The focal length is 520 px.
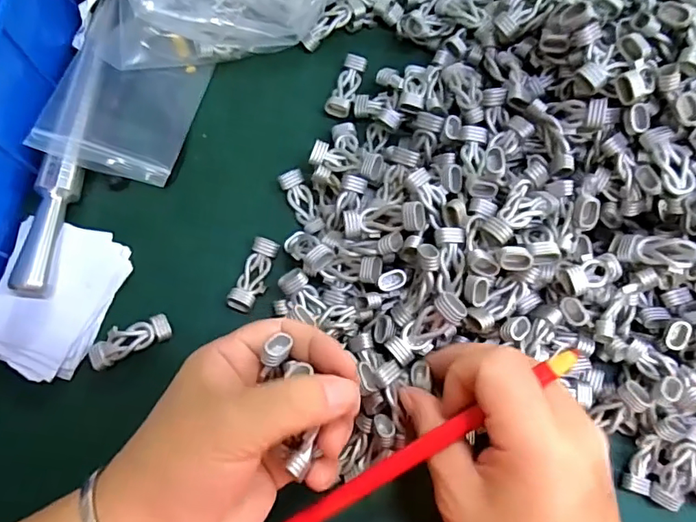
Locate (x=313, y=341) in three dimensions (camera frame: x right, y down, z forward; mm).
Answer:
(-15, 35, 228)

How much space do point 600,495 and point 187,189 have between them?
264 millimetres

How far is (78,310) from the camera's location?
0.29 metres

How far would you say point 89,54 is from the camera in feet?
1.04

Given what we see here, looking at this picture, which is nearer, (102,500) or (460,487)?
(102,500)

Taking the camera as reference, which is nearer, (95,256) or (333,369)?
(333,369)

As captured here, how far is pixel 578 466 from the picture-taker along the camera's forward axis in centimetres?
19.5

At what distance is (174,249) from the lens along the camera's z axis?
0.31 meters

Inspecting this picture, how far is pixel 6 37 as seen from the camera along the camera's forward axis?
260mm

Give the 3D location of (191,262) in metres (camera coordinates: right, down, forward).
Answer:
(-0.094, 0.001, 0.305)

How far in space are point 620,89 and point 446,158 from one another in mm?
90

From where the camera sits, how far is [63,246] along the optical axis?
0.960 feet

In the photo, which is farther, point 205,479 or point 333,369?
point 333,369

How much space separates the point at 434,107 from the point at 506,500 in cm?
21.5

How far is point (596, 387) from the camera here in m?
0.29

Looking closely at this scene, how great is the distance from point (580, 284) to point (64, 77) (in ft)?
1.04

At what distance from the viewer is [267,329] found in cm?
23.4

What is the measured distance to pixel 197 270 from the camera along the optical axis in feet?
1.00

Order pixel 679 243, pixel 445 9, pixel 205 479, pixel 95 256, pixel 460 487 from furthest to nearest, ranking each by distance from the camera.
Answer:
1. pixel 445 9
2. pixel 95 256
3. pixel 679 243
4. pixel 460 487
5. pixel 205 479

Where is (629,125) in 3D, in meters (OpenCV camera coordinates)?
(0.149, -0.072, 0.280)

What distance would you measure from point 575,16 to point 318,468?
0.26 metres

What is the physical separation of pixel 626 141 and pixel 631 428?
15.6 centimetres

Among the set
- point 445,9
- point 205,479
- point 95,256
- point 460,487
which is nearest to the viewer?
point 205,479
